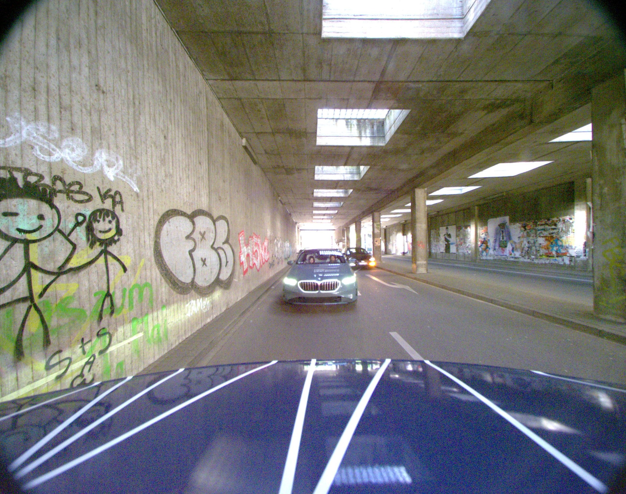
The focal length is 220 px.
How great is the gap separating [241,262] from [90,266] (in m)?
4.58

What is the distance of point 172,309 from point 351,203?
14.6m

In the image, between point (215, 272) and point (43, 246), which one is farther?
point (215, 272)

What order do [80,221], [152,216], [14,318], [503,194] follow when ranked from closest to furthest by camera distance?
1. [14,318]
2. [80,221]
3. [152,216]
4. [503,194]

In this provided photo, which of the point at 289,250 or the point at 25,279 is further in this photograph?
the point at 289,250

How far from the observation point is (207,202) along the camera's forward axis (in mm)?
4499

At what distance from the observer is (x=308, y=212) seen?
68.9 ft

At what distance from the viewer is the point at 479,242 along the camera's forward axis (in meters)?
17.6

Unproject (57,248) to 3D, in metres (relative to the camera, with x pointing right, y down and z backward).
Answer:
(-2.16, -0.01, -1.85)

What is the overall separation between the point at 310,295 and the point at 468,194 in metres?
14.7

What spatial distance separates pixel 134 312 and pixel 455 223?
23.8 m

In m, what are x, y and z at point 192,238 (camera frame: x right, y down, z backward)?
(-2.20, -0.19, -3.97)

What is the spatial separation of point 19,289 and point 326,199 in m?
14.1

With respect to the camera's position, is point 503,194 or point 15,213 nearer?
point 15,213

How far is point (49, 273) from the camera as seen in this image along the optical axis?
177cm

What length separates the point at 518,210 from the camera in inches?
559

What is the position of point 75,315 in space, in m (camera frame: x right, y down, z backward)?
(-2.16, 0.60, -1.98)

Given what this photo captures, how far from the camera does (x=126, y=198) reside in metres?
2.56

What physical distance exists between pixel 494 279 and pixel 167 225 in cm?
1238

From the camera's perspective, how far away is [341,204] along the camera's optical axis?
18295mm

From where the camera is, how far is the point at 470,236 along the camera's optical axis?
18584 millimetres

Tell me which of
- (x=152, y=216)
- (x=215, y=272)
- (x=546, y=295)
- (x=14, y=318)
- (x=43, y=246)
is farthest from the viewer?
(x=546, y=295)

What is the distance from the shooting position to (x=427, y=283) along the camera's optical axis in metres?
8.70
